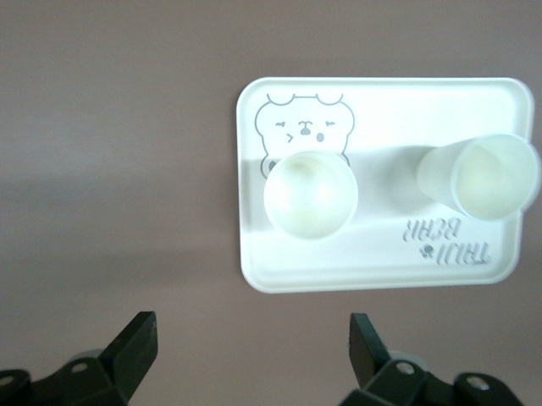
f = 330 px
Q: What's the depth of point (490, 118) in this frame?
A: 34.9 cm
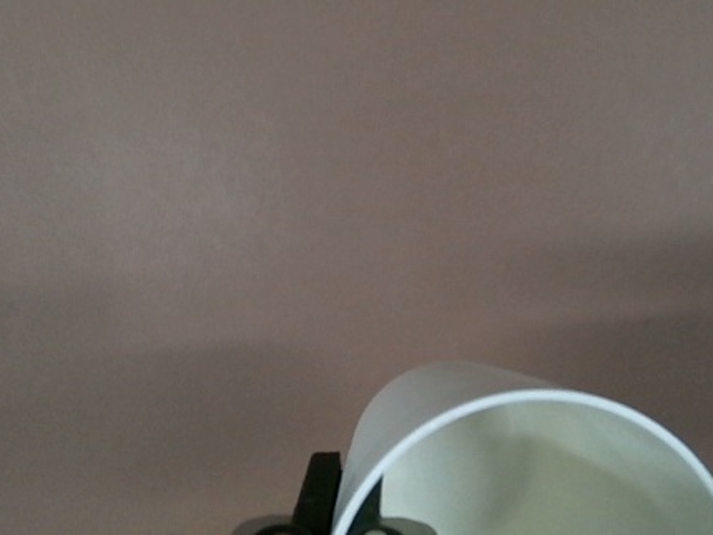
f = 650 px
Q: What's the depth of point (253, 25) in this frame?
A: 33.4 cm
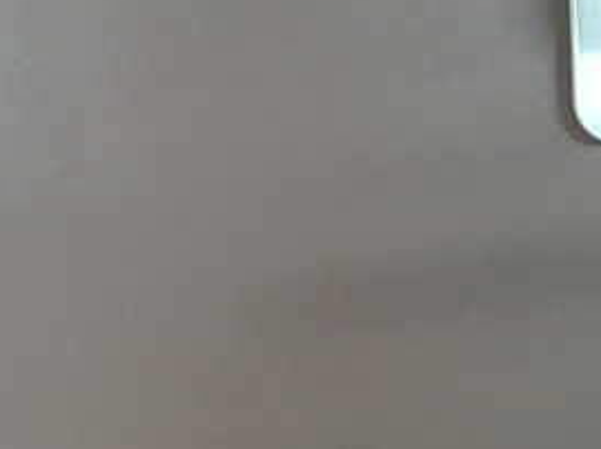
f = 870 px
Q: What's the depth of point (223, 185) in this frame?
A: 62.6 cm
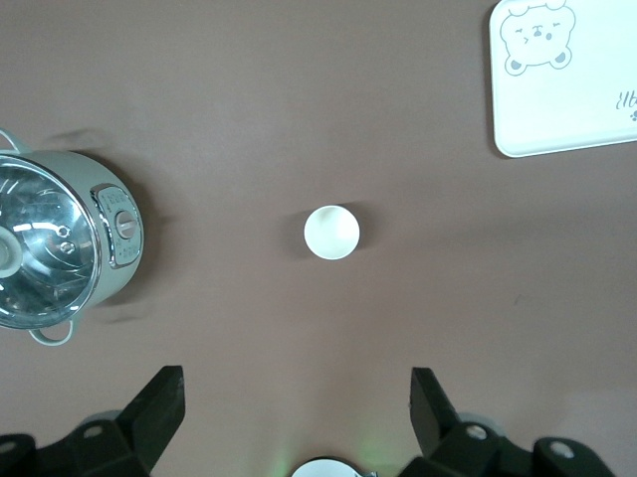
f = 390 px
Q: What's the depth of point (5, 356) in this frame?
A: 70.3 cm
